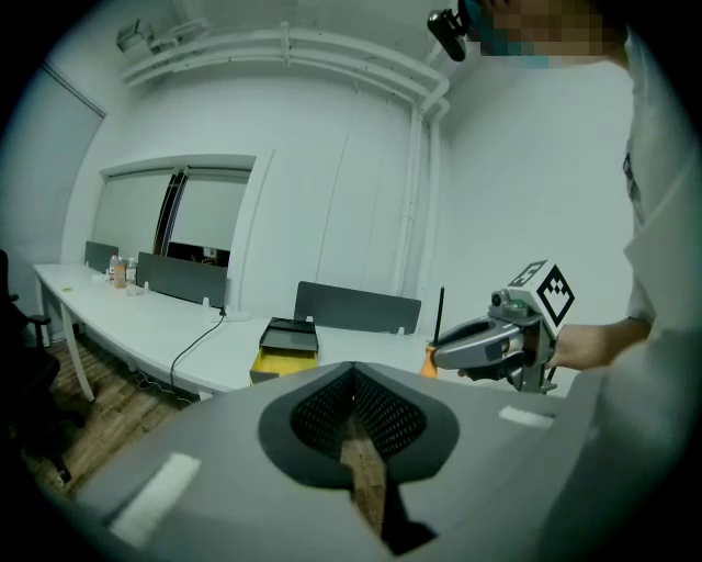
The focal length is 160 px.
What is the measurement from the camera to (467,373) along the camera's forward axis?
0.175 m

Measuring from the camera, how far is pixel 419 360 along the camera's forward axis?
0.695 meters

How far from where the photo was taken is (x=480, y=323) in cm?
18.9

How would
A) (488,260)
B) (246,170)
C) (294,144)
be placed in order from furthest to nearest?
(246,170) → (294,144) → (488,260)

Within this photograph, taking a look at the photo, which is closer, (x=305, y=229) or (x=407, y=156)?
(x=305, y=229)

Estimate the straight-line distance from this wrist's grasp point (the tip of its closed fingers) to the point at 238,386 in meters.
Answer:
0.443

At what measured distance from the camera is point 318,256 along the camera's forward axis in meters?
1.031

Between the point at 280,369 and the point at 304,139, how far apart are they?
1.395 m

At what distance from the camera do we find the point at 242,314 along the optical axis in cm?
78.6

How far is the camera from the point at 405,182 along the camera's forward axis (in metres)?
1.143

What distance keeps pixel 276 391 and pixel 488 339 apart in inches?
7.64

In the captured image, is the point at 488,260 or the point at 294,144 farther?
the point at 294,144

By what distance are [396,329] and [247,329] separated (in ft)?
2.845

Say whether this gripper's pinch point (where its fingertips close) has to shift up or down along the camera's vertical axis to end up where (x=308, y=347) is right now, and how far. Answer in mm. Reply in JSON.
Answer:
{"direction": "down", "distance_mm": 185}

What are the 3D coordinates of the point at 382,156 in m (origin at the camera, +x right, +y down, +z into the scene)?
(0.239, -0.956, 1.095)

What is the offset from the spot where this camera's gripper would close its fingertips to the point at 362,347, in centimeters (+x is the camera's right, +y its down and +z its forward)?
(4.6, 27.4, 65.6)

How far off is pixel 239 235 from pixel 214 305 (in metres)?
0.452

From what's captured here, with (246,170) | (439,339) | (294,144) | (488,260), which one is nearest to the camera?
(439,339)

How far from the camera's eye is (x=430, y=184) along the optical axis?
3.785 feet

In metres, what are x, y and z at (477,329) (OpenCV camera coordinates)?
(0.175, 0.069, 0.191)

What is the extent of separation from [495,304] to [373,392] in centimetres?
21.7

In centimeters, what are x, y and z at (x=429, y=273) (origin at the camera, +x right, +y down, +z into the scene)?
(54.1, -4.2, 108.4)

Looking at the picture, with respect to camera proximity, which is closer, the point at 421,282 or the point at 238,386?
the point at 238,386

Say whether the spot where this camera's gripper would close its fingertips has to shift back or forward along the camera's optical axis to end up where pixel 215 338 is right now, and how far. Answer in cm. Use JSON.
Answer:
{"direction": "forward", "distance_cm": 41.6}

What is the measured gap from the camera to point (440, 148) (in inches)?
43.80

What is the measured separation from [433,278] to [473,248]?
1.112 ft

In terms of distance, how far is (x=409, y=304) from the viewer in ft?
3.401
